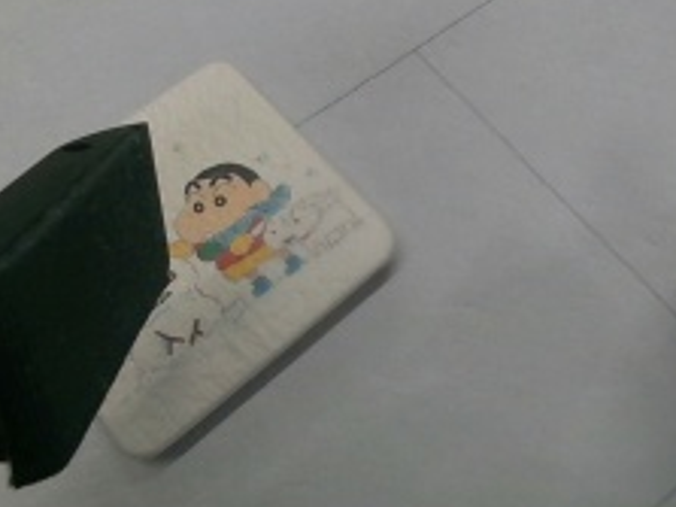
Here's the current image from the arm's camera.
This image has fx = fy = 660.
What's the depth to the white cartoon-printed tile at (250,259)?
0.118 m

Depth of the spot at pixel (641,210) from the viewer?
0.117 m

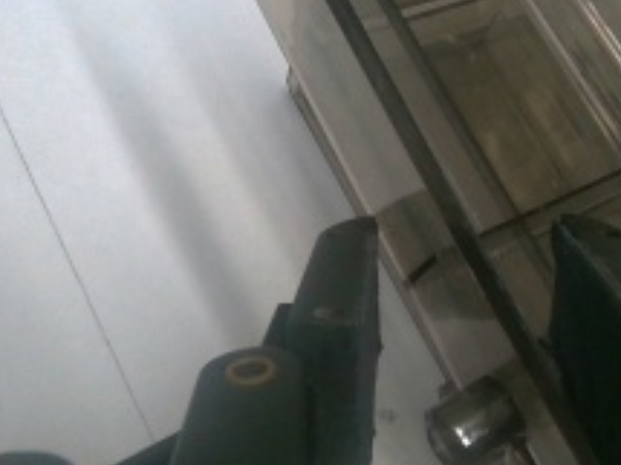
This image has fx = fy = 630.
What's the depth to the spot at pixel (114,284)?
0.173 m

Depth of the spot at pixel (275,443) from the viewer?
0.061 m

